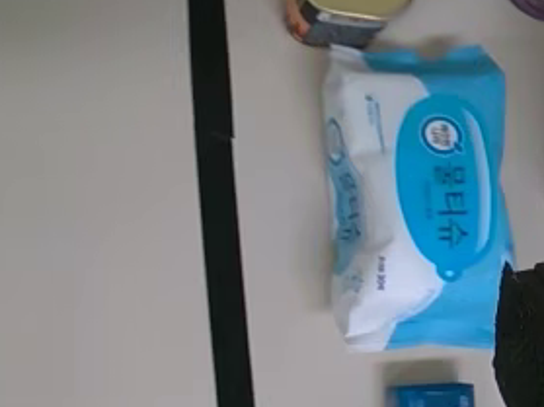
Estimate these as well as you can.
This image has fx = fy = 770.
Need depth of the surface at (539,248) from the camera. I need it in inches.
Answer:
15.9 in or so.
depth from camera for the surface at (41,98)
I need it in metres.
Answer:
0.371 m, roughly.
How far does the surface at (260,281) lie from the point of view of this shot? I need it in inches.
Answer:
Estimated at 14.7 in.
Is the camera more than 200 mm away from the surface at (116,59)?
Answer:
Yes.
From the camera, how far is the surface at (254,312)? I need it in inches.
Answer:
14.6 in from the camera.
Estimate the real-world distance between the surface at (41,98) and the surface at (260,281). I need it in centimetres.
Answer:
~13.7 cm
